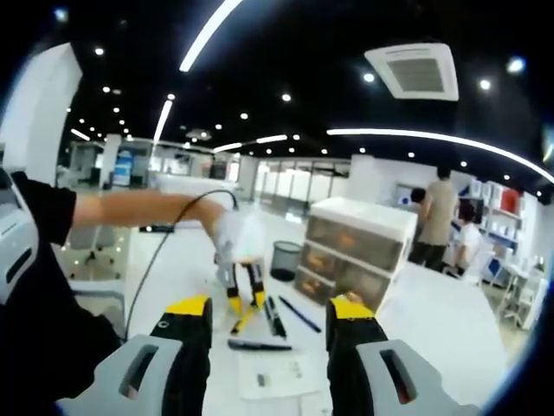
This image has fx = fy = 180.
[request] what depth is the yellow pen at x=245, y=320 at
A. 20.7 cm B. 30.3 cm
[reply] B.
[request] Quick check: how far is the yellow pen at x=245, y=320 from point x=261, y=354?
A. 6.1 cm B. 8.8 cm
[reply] B.
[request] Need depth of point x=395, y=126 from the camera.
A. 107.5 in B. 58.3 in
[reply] A.
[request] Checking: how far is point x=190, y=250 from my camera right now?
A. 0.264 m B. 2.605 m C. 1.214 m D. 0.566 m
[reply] D.
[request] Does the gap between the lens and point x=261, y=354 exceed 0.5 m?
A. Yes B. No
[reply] B.
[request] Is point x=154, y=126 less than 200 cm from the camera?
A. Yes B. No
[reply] B.
